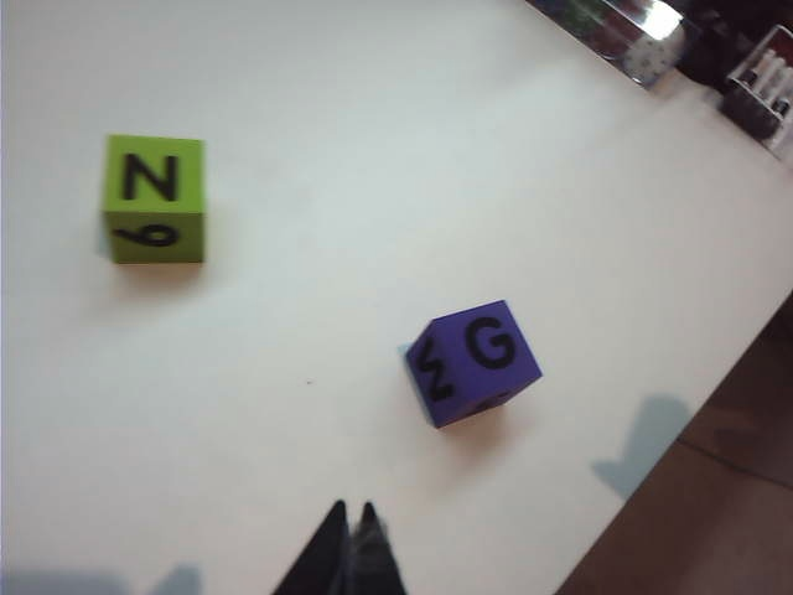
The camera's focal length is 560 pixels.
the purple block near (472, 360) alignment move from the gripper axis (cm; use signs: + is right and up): (4.3, -9.7)
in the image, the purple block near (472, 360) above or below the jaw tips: above
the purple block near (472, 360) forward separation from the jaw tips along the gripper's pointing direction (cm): 18.6
